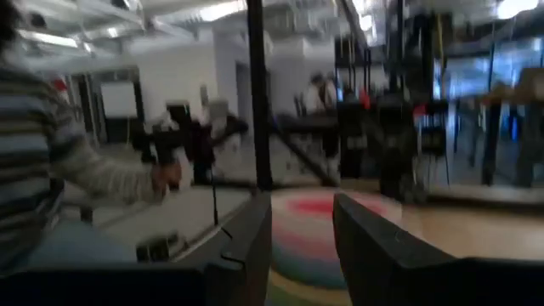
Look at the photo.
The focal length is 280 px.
Question: Camera-to-point at (4, 151) range?
Answer: 60.4 centimetres from the camera.

Question: Which has the larger distance to the camera, the point at (410, 261) or the point at (490, 242)?
Answer: The point at (490, 242) is the more distant one.

Question: Tell me the distance between the camera and the point at (107, 66).
Answer: The depth is 511.5 centimetres.

Question: Estimate how far from the lens the point at (293, 28) is.
Answer: Looks like 490.0 centimetres.

Question: distance from camera to the point at (245, 60)?
Answer: 540.8 centimetres, roughly.

Question: Is the point at (41, 118) nearer than 110 centimetres to the camera or not? True or false?
Answer: true

